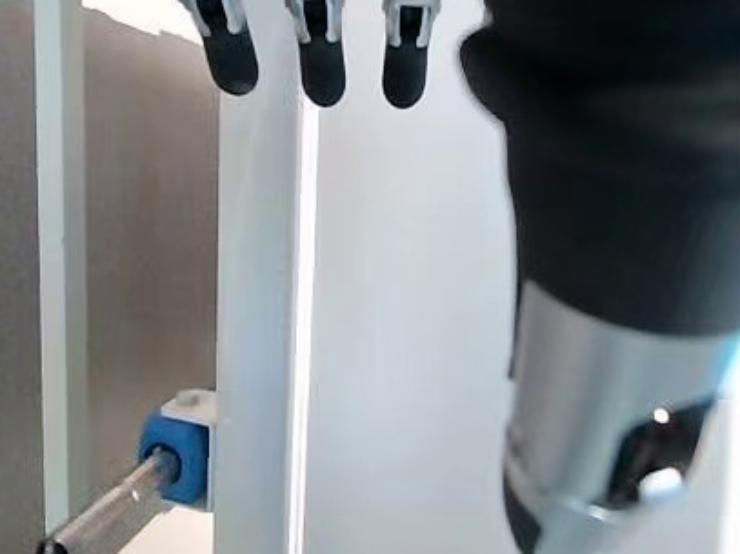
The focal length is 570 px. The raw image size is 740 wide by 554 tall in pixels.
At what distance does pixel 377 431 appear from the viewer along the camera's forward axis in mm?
261

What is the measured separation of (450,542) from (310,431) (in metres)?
0.081

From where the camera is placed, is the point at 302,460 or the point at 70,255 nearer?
the point at 302,460

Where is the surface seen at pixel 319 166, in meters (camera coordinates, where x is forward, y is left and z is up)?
(0.263, 0.024, 0.051)

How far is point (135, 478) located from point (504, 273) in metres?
0.238

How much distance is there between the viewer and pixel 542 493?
87 mm

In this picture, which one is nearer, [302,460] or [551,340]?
[551,340]

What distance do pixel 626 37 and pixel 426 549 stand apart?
25.2cm

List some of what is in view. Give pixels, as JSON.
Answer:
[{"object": "blue fitting", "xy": [175, 451]}, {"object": "white bed frame bars", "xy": [264, 366]}]

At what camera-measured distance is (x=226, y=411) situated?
316mm

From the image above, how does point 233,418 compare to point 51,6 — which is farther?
point 51,6

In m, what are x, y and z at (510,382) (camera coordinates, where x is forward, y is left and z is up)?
(0.241, -0.060, -0.045)

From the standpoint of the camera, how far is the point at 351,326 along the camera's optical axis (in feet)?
0.861

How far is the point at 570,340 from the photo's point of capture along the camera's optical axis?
72 millimetres

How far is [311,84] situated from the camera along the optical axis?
186 millimetres

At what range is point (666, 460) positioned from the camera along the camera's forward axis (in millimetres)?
78

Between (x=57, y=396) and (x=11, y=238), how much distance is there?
0.199 metres

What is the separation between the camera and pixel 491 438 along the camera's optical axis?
0.245 m
